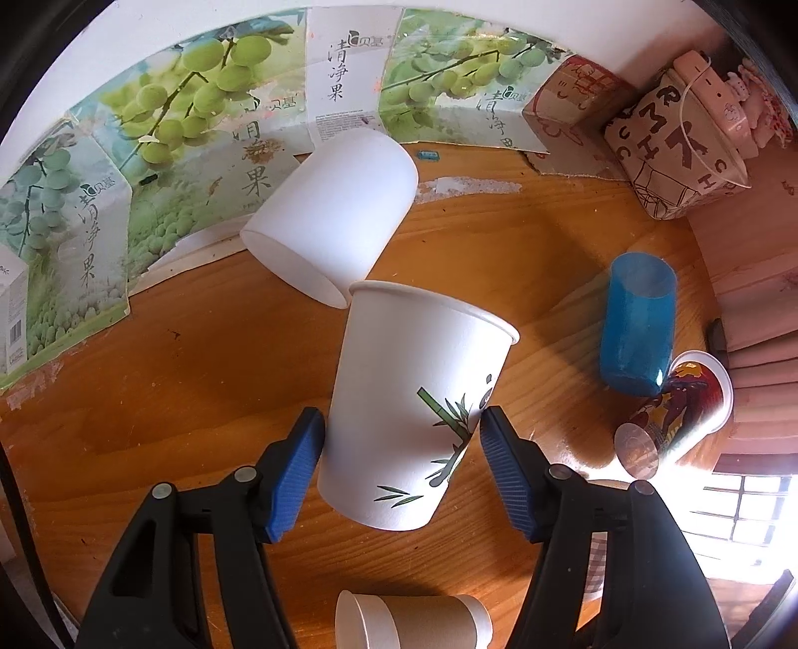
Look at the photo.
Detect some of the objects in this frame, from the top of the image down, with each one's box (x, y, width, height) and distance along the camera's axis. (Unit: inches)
plain white cup: [240, 128, 178, 181]; 4.8 in
blue plastic cup: [599, 252, 77, 144]; 6.5 in
plain white cup: [318, 281, 201, 249]; 3.6 in

